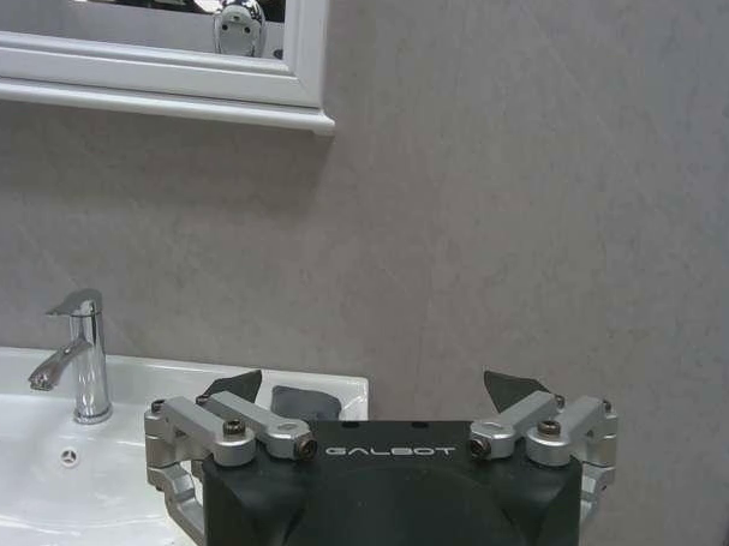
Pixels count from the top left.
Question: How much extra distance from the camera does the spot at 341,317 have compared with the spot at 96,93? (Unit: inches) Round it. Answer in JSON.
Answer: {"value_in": 8}

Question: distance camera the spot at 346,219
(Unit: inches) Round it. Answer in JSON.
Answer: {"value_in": 27}

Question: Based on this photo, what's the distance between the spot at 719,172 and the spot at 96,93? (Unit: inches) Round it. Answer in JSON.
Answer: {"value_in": 34}

